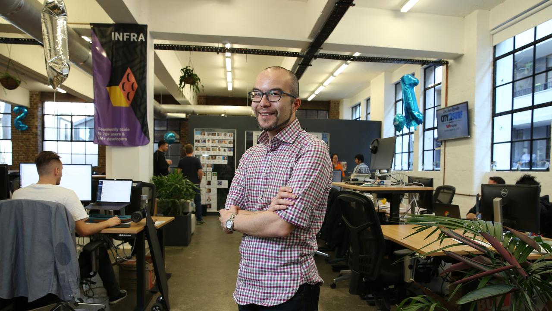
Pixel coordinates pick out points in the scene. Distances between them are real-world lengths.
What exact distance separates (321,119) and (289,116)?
7566 mm

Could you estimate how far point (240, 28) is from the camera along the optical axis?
16.6ft

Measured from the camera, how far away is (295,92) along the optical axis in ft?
3.82

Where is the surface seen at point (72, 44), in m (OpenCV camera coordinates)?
(-2.92, -1.59, 4.50)

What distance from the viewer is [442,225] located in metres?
1.00

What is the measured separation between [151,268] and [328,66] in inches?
270

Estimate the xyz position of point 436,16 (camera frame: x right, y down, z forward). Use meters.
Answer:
(2.98, -2.58, 5.82)

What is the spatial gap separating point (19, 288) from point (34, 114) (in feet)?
39.6

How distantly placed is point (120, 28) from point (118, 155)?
1.83m

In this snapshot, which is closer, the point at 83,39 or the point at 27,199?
the point at 27,199

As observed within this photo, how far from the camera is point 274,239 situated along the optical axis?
3.52 ft

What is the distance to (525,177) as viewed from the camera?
3135 mm

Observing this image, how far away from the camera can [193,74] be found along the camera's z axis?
5.94 m

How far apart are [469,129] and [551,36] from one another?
5.89 ft

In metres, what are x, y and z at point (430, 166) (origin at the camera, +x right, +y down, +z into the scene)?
(3.75, 0.26, 7.64)

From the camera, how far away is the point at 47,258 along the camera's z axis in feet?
6.48

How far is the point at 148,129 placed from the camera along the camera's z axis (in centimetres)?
465

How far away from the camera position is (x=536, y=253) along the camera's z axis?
80.7 inches

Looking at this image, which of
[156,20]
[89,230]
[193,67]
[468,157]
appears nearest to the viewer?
[89,230]

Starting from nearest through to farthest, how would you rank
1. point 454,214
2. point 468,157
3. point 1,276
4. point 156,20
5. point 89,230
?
point 1,276, point 89,230, point 454,214, point 156,20, point 468,157

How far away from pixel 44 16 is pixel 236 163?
5.53 meters

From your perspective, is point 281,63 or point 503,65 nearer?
point 503,65

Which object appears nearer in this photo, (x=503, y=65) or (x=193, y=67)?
(x=503, y=65)
